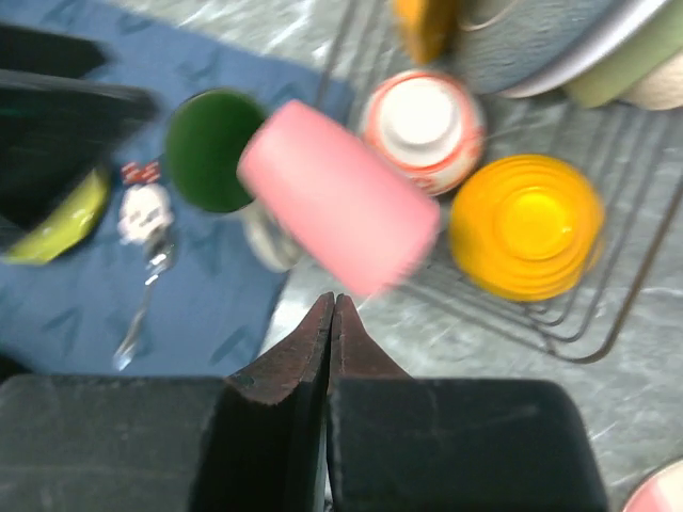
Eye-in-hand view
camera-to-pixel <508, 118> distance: 39.0 cm
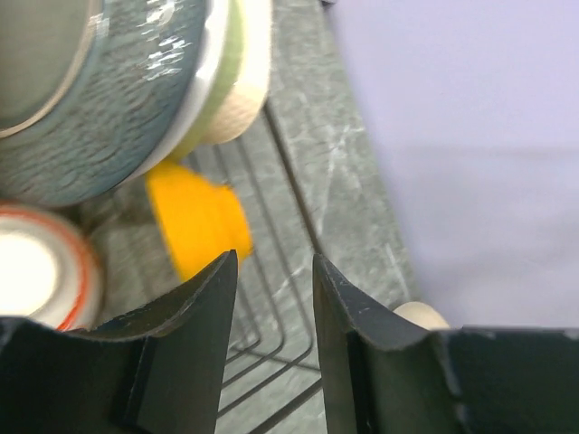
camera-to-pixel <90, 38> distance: 14.8 cm
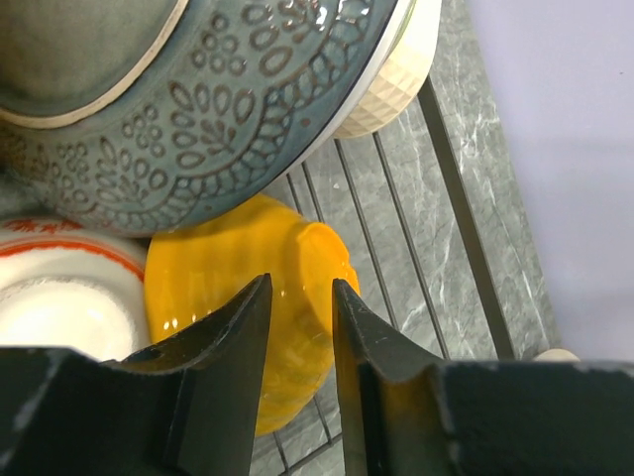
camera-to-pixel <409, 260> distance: 33.0 cm
